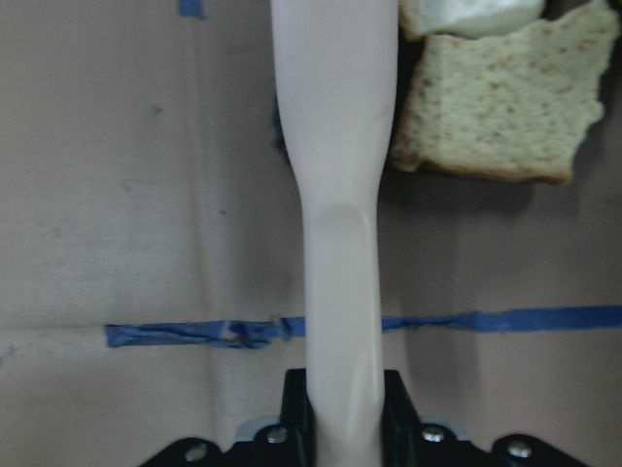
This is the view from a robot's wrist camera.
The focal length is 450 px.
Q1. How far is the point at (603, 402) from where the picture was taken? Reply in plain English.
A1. Somewhere near 0.191 m.

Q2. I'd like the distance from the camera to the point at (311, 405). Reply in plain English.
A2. Roughly 0.141 m from the viewpoint.

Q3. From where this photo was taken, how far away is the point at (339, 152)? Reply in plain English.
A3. Roughly 0.145 m.

